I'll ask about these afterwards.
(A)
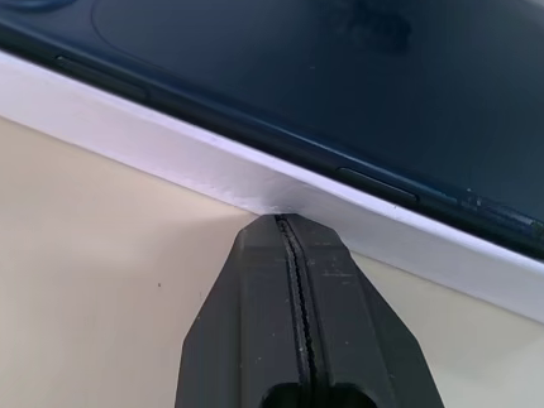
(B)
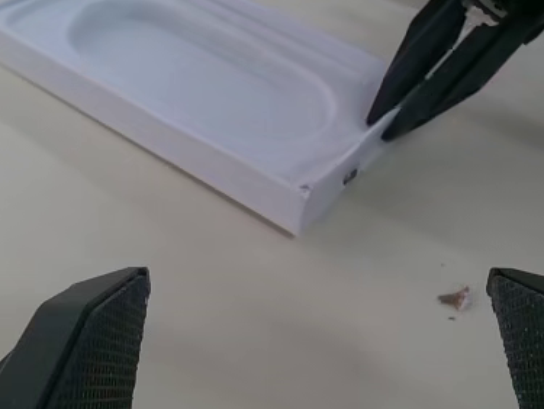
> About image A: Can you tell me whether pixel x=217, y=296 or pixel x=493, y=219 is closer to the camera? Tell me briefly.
It's pixel x=217, y=296.
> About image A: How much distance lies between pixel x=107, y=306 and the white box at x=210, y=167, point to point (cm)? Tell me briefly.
It's about 3.1 cm.
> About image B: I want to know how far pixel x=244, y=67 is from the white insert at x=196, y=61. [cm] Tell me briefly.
Around 2.2 cm.
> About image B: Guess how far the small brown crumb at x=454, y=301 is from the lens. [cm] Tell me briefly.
The small brown crumb at x=454, y=301 sits about 19.2 cm away.
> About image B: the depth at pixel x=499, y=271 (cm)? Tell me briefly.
Maybe 10.1 cm.
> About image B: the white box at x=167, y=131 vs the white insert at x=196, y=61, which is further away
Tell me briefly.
My answer is the white insert.
